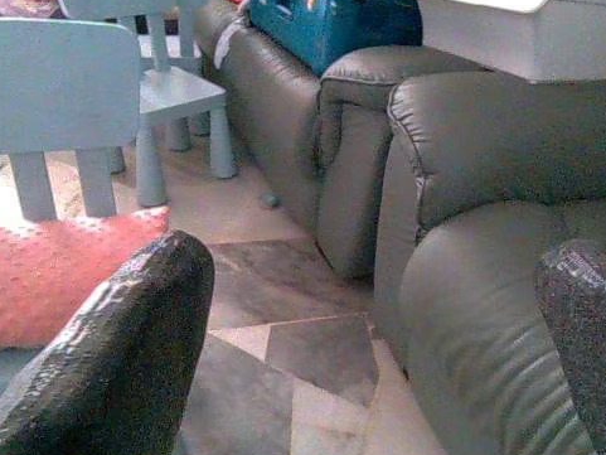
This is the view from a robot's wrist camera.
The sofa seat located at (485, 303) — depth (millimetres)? 662
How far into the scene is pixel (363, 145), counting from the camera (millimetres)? 1006
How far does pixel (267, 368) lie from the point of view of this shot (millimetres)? 1089
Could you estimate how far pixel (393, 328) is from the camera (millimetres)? 1021
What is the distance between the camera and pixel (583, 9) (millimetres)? 818
